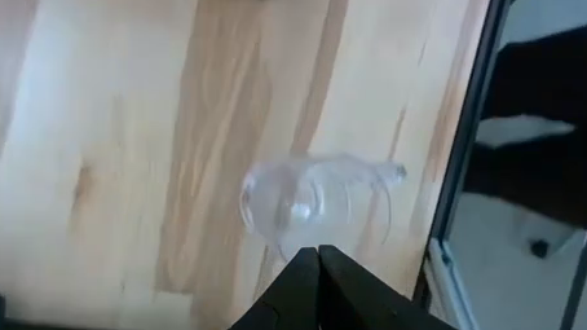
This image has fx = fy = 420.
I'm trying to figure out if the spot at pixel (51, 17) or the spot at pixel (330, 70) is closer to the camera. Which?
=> The spot at pixel (51, 17)
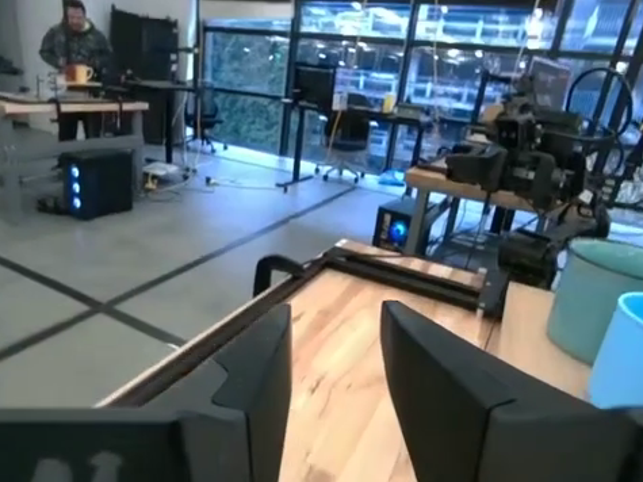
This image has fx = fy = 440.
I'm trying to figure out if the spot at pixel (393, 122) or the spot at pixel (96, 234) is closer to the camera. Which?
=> The spot at pixel (96, 234)
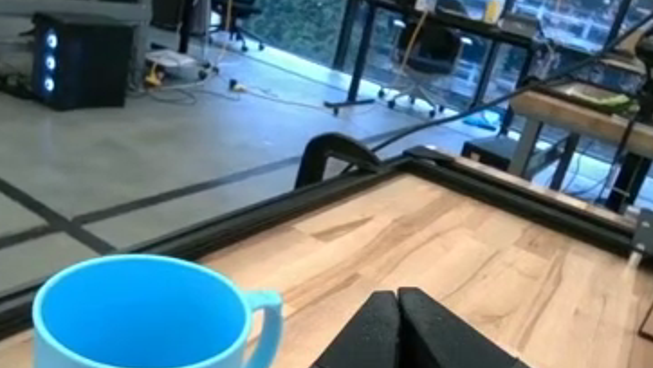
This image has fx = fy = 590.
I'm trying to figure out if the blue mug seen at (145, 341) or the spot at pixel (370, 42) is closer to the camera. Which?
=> The blue mug seen at (145, 341)
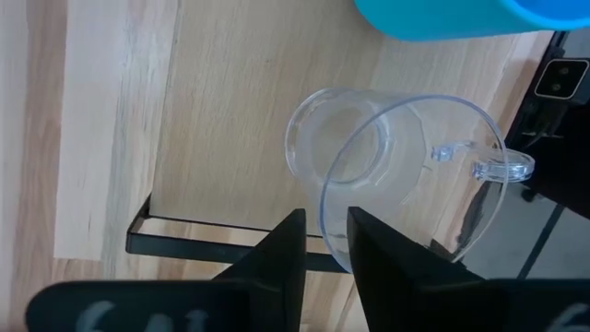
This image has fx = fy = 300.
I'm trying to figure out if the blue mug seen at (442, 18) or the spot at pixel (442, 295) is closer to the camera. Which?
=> The spot at pixel (442, 295)
